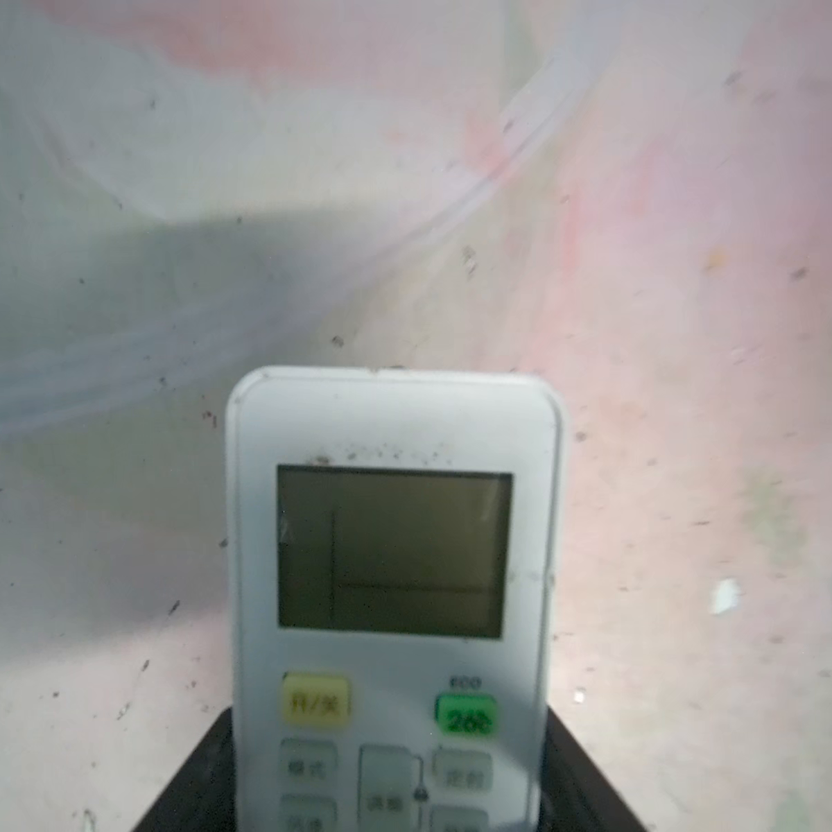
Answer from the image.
Input: Which would survive longer if the image were gradually cropped from the left: the green button at [466, 716] or the yellow button at [316, 702]?
Output: the green button
Input: Listing them left to right as the camera sees them, which should I name first, the yellow button at [316, 702] or the green button at [466, 716]?
Output: the yellow button
